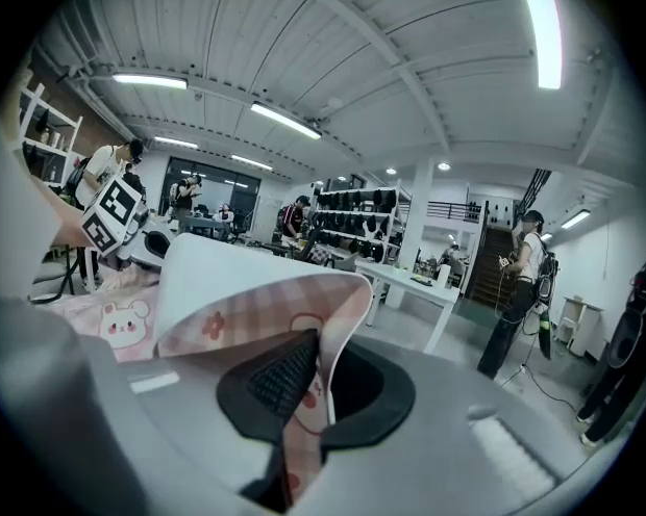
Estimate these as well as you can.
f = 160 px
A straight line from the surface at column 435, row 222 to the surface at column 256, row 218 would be 7.76 m long.
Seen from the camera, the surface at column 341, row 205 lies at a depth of 3.05 m.
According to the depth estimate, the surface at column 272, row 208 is 5.28 m from the camera.
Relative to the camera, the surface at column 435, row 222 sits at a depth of 6.39 m.
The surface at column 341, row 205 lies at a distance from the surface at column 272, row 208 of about 3.19 m.
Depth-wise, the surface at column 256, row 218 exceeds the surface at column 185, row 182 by 2.91 m.
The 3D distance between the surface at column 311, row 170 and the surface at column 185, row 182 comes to 3.50 m.
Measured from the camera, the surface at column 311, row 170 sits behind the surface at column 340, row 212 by 1.62 m.
